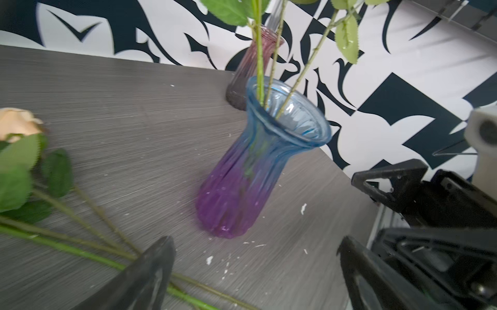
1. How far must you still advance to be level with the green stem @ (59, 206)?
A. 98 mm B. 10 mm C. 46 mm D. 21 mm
A
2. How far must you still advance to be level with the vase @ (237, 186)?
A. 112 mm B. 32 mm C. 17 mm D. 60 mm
A
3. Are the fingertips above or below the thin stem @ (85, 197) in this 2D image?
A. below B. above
A
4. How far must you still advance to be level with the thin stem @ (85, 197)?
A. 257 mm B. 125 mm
B
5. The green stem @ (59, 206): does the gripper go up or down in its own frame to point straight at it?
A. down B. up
A
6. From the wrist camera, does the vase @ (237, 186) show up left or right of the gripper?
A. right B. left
B
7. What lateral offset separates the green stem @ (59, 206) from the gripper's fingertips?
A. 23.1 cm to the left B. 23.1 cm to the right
A
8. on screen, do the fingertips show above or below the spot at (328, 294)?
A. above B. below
A
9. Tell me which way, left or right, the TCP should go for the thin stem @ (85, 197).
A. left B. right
A
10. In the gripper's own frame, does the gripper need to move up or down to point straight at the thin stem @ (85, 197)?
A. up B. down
B
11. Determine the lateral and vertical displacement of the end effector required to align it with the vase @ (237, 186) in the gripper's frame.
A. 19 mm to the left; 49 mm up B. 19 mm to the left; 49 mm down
B
